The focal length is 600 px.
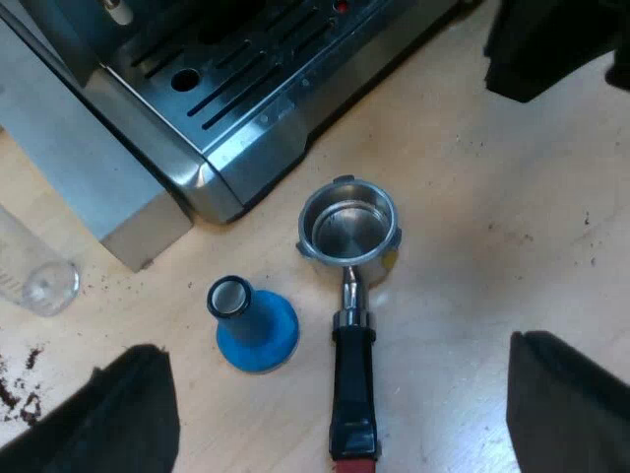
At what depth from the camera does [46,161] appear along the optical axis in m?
0.39

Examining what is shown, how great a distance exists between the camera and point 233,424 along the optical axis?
13.83 inches

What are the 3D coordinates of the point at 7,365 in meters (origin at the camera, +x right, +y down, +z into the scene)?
(-0.203, 0.073, 0.387)

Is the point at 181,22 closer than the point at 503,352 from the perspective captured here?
No

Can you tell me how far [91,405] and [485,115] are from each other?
14.73 inches

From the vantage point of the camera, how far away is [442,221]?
387 mm

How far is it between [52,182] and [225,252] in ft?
0.38

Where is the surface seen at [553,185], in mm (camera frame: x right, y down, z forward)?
(148, -42, 386)

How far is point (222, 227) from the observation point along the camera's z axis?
407 millimetres

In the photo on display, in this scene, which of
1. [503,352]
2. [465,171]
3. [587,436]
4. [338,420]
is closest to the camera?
[587,436]

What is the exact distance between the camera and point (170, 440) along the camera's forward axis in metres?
0.12

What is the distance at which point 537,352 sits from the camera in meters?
0.10

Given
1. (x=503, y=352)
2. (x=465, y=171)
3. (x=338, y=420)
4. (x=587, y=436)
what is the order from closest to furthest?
(x=587, y=436) < (x=338, y=420) < (x=503, y=352) < (x=465, y=171)

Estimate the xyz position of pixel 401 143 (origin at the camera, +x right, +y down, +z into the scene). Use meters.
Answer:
(0.054, -0.075, 0.415)

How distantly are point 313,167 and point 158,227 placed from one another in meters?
0.11

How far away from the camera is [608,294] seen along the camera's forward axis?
352 mm

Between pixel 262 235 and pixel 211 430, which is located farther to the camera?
pixel 262 235

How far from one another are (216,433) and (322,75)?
230 mm

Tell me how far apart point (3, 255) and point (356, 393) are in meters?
0.21

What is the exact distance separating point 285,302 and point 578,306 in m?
0.17

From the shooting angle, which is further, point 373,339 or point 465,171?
point 465,171

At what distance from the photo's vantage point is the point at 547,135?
1.316ft

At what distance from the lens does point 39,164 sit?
388 mm
